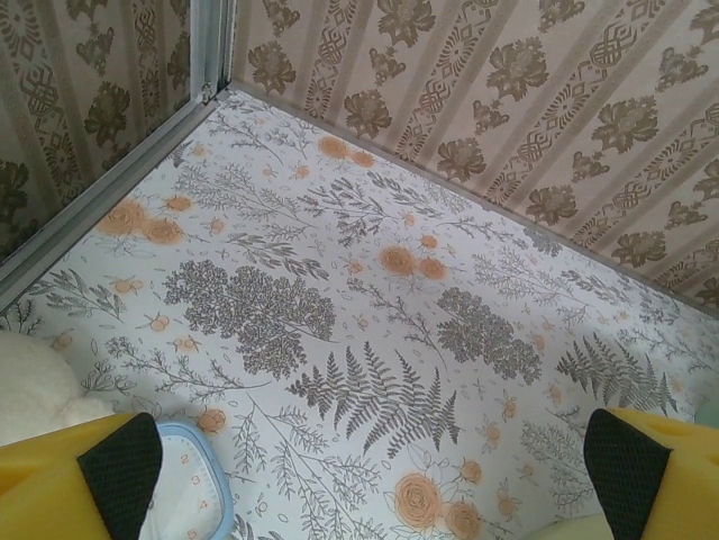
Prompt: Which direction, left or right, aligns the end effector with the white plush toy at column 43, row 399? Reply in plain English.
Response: To grasp the white plush toy at column 43, row 399, the jaws have to slide left.

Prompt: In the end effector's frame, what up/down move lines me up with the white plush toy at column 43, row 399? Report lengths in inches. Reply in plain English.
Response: The gripper's vertical error to the white plush toy at column 43, row 399, expressed in its own frame, is 4.0 inches down.

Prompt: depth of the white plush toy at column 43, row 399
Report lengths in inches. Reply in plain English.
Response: By my estimate, the white plush toy at column 43, row 399 is 9.7 inches from the camera.

